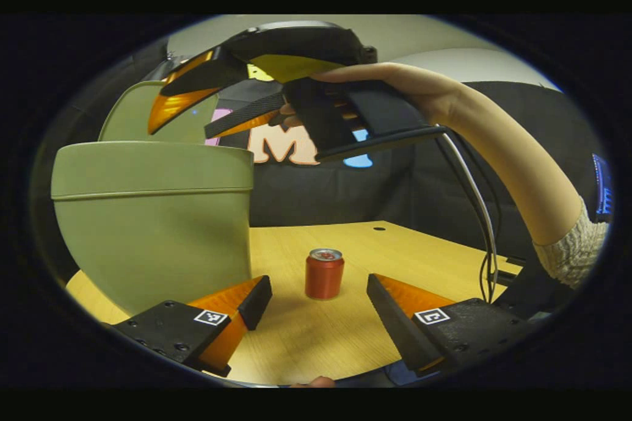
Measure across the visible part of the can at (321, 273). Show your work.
Physical size: about 6.3 cm
Opposite edges: (305, 273), (343, 275)
Size in pixels = sqrt((343 - 305)^2 + (275 - 273)^2) = 38 px
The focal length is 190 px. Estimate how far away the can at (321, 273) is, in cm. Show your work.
Distance from the camera = focal length * physical size / size in pixels = 190 * 6.3 / 38 = 31.5 cm
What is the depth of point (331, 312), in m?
0.277
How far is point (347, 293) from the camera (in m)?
0.339
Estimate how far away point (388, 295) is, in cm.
10.4
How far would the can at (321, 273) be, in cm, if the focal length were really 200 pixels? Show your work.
Distance from the camera = focal length * physical size / size in pixels = 200 * 6.3 / 38 = 33.2 cm
